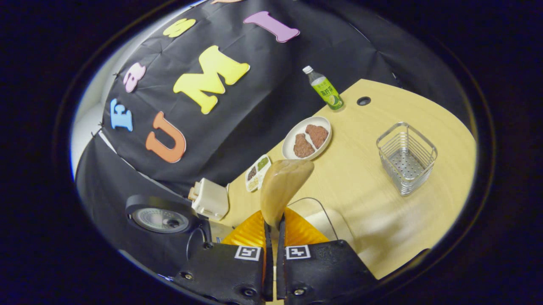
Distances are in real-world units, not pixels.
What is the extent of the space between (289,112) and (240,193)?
51.4 centimetres

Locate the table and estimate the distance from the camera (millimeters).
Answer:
(365, 187), 243 millimeters

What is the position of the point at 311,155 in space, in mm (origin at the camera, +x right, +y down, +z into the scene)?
(119, 2, 396)

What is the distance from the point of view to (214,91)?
1.836ft

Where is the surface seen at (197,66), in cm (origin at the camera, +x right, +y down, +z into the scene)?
(-37.9, -51.3, 46.4)

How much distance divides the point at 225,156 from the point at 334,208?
0.637 metres

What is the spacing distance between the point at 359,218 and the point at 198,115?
78.7 centimetres

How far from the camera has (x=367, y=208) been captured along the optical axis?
209mm

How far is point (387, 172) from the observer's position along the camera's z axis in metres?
0.198

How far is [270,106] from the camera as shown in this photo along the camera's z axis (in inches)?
24.87

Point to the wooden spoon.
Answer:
(283, 187)

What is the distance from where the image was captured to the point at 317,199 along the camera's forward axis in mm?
319

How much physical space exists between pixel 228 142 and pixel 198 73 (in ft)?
1.533

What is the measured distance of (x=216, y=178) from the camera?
0.794 metres

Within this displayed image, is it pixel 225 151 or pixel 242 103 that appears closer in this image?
pixel 242 103

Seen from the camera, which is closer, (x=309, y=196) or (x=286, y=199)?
(x=286, y=199)

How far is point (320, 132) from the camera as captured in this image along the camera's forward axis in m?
0.440

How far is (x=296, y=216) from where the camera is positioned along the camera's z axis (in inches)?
4.60

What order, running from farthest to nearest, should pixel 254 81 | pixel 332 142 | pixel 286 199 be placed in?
pixel 254 81
pixel 332 142
pixel 286 199
